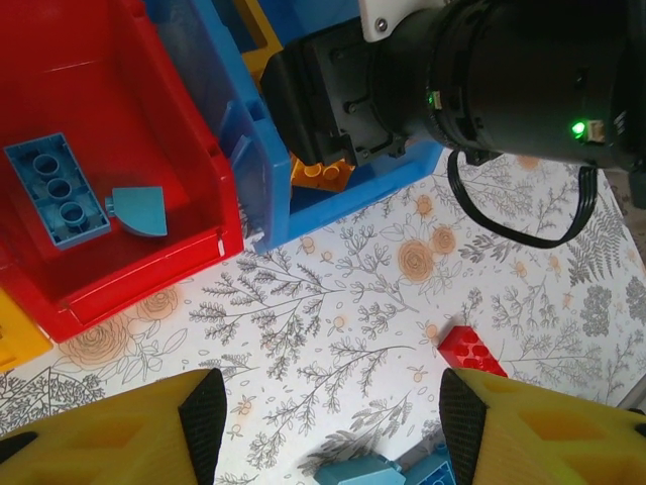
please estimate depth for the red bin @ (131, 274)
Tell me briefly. The camera is 22.3 cm from the red bin @ (131, 274).
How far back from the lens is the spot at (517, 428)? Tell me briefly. Somewhere near 6.2 cm.
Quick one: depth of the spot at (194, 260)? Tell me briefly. Approximately 24.6 cm.
